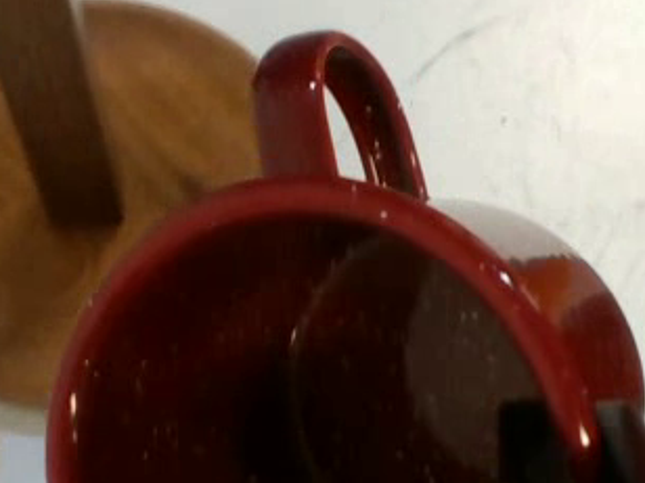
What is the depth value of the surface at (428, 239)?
~17.4cm
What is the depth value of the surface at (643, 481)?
~15.2cm
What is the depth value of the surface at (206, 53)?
~42.7cm
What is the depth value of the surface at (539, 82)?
~44.5cm
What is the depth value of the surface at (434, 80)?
~44.6cm
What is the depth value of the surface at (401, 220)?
~17.6cm
